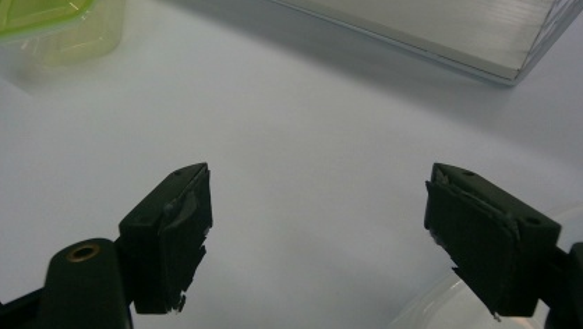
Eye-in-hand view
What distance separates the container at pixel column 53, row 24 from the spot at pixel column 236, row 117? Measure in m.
0.186 m
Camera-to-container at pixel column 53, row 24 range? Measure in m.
0.261 m
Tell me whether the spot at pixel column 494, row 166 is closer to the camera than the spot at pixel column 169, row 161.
yep
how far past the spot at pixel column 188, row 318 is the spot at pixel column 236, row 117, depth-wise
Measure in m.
0.053 m
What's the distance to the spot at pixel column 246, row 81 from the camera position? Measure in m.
0.247 m
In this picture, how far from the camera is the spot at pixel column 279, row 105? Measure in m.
0.234 m
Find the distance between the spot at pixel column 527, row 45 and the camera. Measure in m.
0.209 m
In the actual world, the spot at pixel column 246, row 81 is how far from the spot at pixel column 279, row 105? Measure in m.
0.038 m
